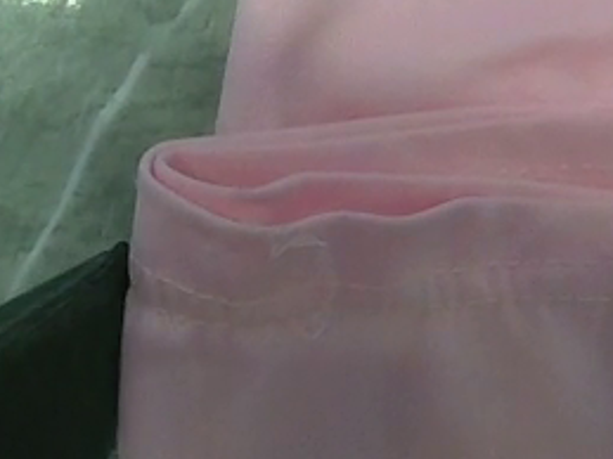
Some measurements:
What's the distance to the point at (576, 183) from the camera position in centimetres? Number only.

16.5

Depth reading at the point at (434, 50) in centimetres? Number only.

16.1

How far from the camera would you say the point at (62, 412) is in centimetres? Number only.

12.4

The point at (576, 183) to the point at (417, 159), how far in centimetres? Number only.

3.1

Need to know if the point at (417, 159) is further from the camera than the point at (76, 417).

yes

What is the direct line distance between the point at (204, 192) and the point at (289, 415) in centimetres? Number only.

3.9

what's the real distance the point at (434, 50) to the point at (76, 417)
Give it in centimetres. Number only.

8.4

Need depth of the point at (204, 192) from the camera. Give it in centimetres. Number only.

14.4

